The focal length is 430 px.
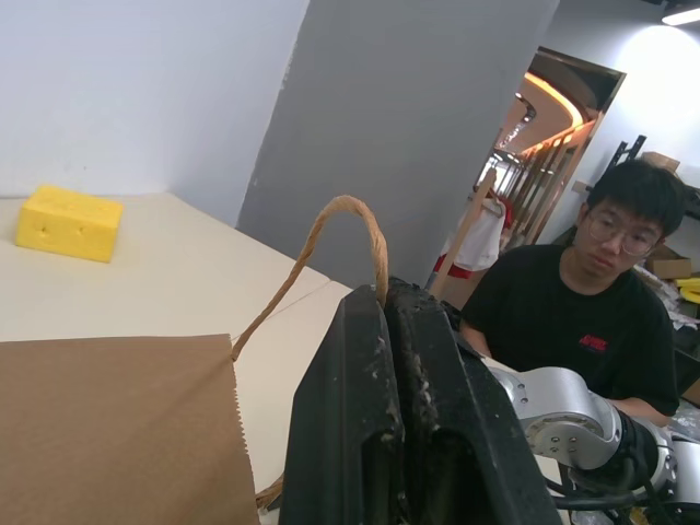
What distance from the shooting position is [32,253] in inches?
18.91

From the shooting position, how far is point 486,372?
67mm

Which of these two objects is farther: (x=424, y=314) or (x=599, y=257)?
(x=599, y=257)

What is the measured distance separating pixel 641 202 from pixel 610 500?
0.680 m

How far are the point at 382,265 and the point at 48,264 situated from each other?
1.685ft

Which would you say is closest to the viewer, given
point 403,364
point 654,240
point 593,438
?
point 403,364

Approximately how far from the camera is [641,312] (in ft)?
2.977

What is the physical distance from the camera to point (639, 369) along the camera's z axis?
91.5 cm

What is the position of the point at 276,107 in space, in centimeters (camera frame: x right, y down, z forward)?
(-16.6, -35.8, 98.6)

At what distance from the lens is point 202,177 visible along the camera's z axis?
2.912 feet

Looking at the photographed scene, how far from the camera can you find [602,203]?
2.752 ft

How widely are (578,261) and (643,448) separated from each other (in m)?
0.669

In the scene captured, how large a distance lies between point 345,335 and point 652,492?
1.105ft

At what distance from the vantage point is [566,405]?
0.981ft

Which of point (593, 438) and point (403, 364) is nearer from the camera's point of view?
point (403, 364)

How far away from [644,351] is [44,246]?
3.558ft

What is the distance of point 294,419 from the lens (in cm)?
6.5

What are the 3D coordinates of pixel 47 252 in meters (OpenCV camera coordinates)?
(-0.345, -0.014, 0.491)

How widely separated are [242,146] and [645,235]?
83.3 cm

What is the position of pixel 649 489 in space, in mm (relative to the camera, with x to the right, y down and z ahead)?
(207, 156, 296)

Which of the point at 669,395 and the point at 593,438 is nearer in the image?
the point at 593,438

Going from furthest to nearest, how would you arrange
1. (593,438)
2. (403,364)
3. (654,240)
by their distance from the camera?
(654,240), (593,438), (403,364)

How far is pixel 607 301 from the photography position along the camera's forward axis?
2.990 feet
